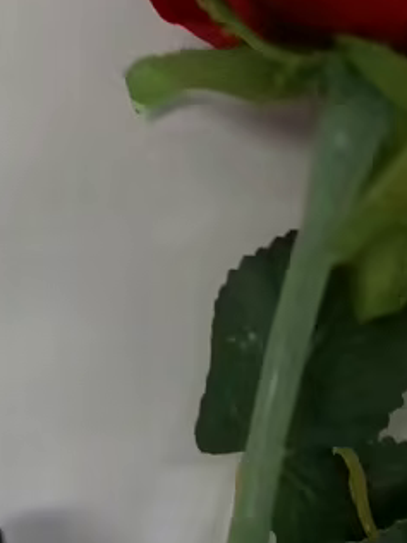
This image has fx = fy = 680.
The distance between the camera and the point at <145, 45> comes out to 111 millimeters.
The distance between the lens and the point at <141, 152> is 113 millimeters.
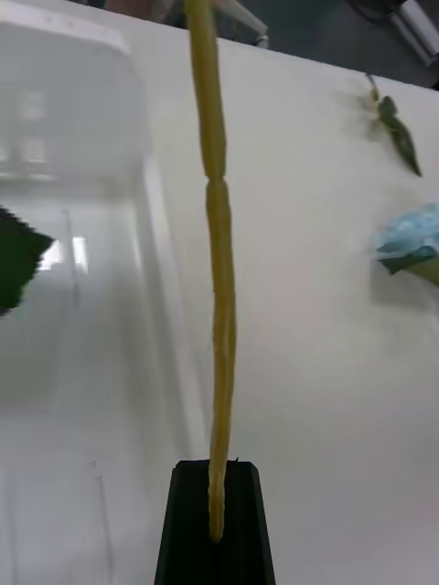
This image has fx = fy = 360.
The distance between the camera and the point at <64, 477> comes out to 229 millimeters.
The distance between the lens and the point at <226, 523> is 85 millimeters.
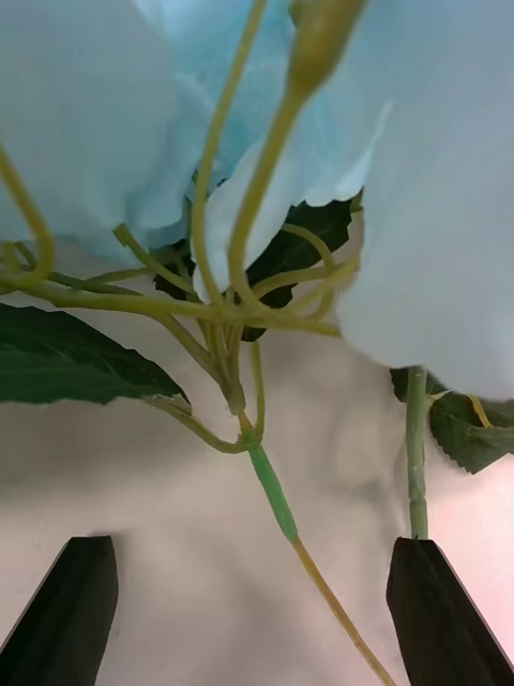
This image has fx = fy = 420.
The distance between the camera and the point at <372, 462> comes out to 136 millimeters.
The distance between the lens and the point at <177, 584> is 110 millimeters.
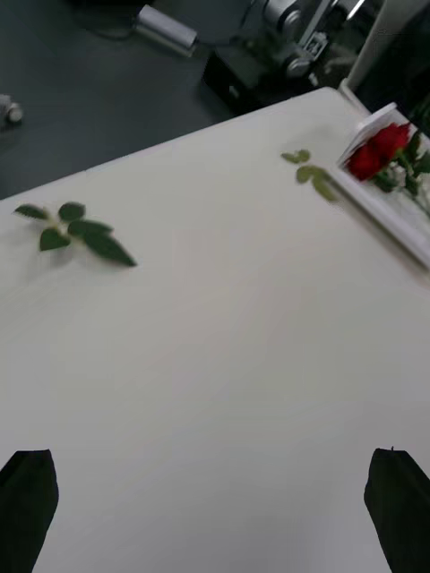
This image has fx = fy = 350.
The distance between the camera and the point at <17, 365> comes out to 366 millimeters.
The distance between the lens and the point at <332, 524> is 410 millimeters.
